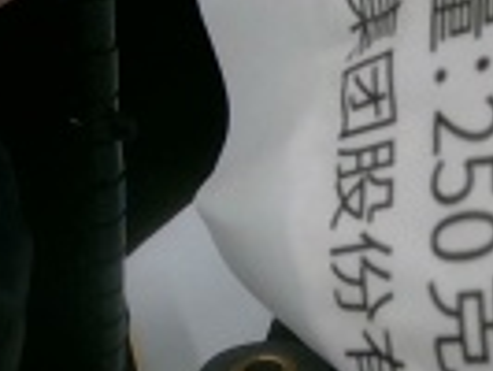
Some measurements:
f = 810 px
**Question:** What is the depth value of the point at (361, 116)?
**Answer:** Roughly 7.5 centimetres.

**Question:** the depth at the point at (379, 361)?
**Answer:** Roughly 7.3 centimetres.

**Question:** Find the distance between the point at (386, 80) and the camera.
**Answer:** It's 7.3 centimetres away.

**Question:** How far away does the point at (301, 57) sit from the point where this was shot?
**Answer:** 8.3 centimetres or so.

**Question:** Measure the point at (361, 116) to the point at (386, 80), straight line.
**Answer:** Around 0.4 centimetres, point to point.

